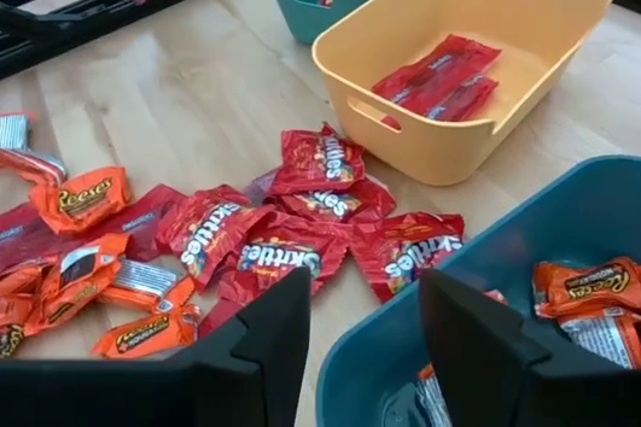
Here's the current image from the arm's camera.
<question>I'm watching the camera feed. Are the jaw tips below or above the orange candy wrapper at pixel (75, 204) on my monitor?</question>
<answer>Below.</answer>
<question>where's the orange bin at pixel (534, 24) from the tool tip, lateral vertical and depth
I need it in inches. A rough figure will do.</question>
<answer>Right: 7 inches, then up: 4 inches, then forward: 11 inches.</answer>
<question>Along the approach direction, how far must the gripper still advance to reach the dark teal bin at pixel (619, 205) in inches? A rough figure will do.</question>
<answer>4 inches.</answer>
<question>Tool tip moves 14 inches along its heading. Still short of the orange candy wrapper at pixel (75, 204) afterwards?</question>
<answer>No.</answer>
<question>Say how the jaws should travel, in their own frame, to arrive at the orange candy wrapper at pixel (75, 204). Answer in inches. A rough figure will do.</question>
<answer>Left: 8 inches, then down: 2 inches, then forward: 8 inches.</answer>
